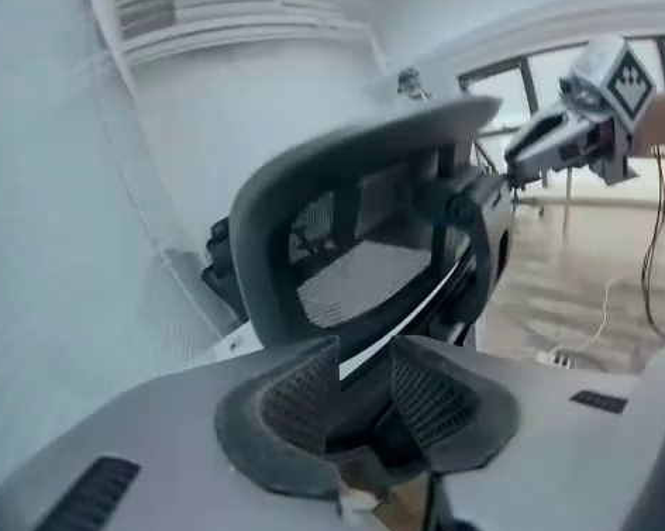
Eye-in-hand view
### dist the surface at (513, 286) to the surface at (292, 57)? I need it in m.
3.39 m.

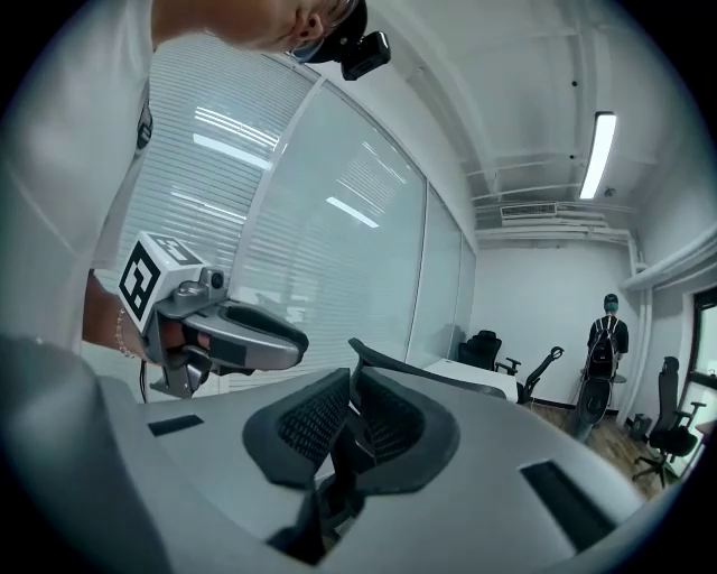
### dist the surface at (393, 260) to the surface at (513, 286)? I need it in m.
2.98 m.

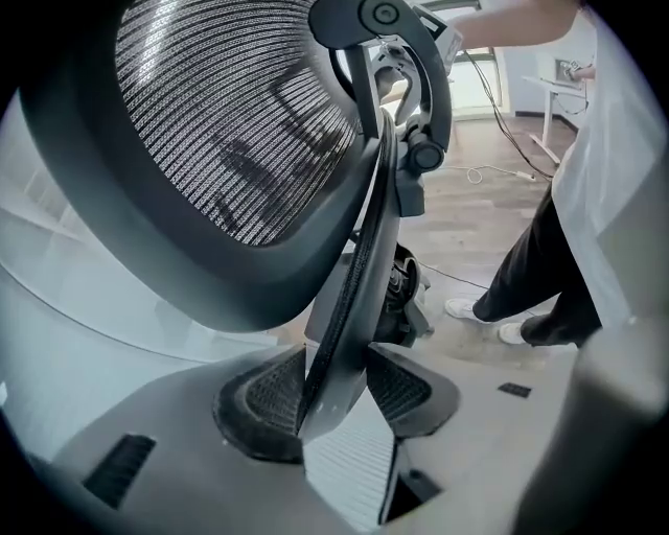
### dist the surface at (477, 333) to the surface at (460, 184)? I need it in m.
1.36 m.

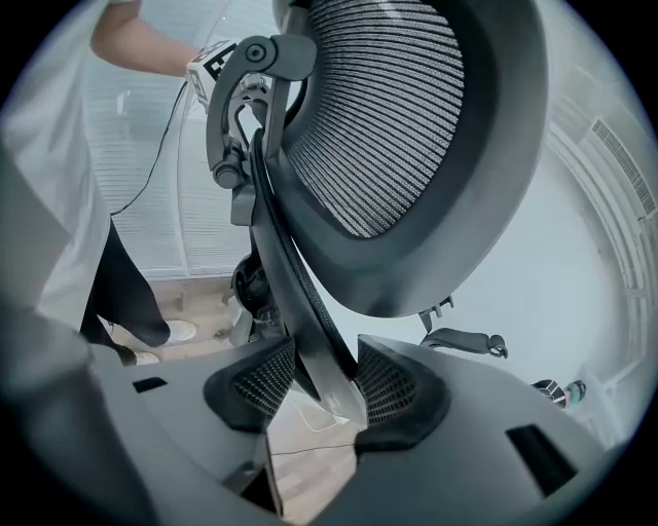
### dist the surface at (220, 333) to the surface at (433, 343)? I need it in m.
1.72 m.

